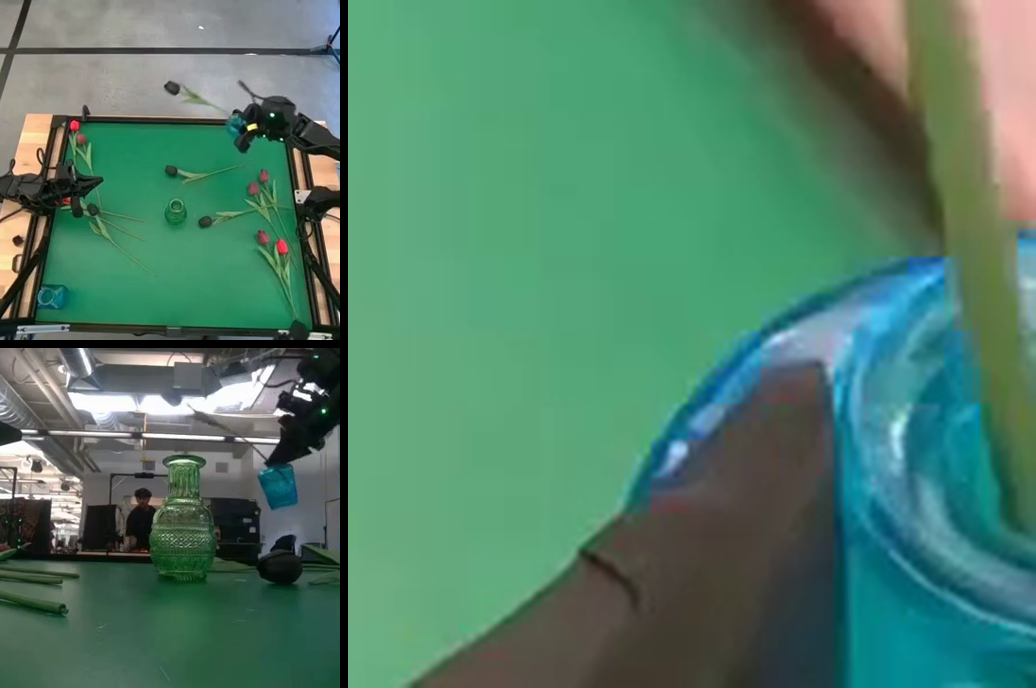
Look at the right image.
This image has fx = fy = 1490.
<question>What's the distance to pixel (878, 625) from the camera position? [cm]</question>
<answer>~9.8 centimetres</answer>
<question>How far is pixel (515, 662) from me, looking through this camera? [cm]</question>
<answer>~6.7 centimetres</answer>
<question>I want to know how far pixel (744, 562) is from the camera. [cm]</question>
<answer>~7.5 centimetres</answer>
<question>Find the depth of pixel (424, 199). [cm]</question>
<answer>~36.0 centimetres</answer>
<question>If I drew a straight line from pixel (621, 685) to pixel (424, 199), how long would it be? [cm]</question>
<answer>~30.5 centimetres</answer>
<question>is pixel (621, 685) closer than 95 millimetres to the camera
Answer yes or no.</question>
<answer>yes</answer>
